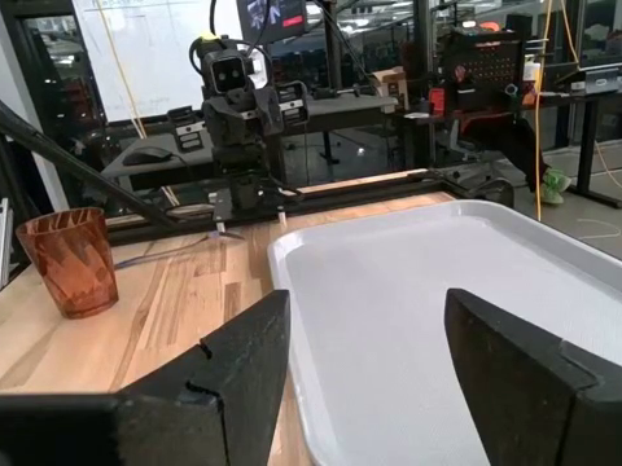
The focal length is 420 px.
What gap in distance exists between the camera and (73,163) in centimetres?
66.8

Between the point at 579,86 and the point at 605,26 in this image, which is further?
the point at 605,26

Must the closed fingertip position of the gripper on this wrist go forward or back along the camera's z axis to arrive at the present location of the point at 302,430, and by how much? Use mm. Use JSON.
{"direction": "forward", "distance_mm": 170}

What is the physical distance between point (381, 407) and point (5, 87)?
363.7cm

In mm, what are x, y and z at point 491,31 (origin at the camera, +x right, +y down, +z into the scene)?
(901, -1003, 2033)

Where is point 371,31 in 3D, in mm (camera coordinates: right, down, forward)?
(471, -1563, 3227)

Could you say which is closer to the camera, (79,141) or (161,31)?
(161,31)

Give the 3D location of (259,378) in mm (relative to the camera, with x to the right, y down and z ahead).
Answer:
(-9, 26, 76)

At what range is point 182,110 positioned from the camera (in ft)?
1.847

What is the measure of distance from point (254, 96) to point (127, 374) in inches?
13.93

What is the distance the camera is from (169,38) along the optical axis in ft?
9.257

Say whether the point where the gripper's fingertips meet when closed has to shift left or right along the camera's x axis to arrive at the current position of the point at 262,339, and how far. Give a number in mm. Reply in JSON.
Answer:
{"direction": "left", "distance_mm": 25}

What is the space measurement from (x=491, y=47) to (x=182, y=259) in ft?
6.742

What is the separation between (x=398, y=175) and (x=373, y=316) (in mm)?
503

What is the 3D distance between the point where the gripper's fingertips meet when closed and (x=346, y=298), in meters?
0.364

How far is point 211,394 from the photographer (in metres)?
0.057

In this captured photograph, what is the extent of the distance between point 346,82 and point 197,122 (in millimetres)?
1095

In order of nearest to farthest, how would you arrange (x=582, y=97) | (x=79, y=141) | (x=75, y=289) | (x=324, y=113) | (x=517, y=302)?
(x=517, y=302)
(x=75, y=289)
(x=324, y=113)
(x=582, y=97)
(x=79, y=141)

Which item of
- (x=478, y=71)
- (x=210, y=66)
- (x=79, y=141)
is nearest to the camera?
(x=210, y=66)

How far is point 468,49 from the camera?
6.758ft

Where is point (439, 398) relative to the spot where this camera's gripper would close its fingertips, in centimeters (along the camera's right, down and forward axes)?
(8.2, 10.7, 20.4)

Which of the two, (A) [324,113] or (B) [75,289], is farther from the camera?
(A) [324,113]

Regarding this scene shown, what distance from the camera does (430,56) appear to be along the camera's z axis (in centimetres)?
250.9

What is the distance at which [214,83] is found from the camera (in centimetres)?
56.9

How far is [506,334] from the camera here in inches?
2.99

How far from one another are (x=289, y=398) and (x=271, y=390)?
0.272 metres

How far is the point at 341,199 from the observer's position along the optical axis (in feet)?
2.515
